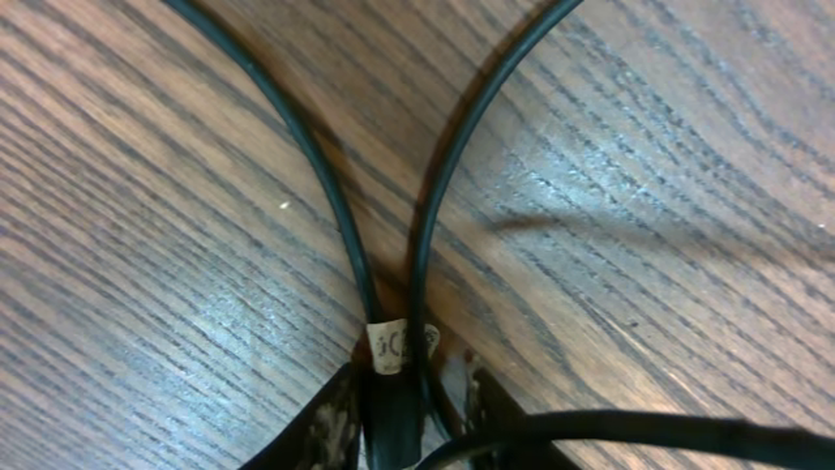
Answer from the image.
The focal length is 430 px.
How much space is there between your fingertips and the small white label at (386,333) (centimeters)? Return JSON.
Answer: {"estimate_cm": 1.7}
